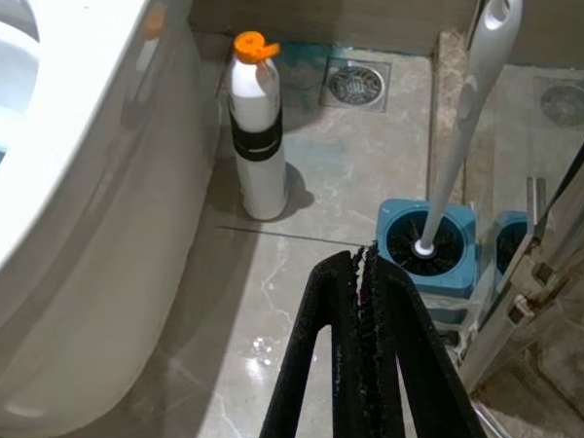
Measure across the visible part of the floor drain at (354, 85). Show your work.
True size ≈ 8.3 cm
Endpoints: (328, 85), (382, 85)
Apparent size = 382 - 328 = 54 px
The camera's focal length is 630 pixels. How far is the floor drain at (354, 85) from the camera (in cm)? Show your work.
Distance from the camera = focal length × true size / apparent size = 630 × 8.3 / 54 = 96.8 cm
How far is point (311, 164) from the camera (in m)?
0.898
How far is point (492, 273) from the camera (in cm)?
57.4
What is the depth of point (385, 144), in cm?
92.0
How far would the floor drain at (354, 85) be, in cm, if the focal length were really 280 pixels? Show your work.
Distance from the camera = focal length × true size / apparent size = 280 × 8.3 / 54 = 43.0 cm
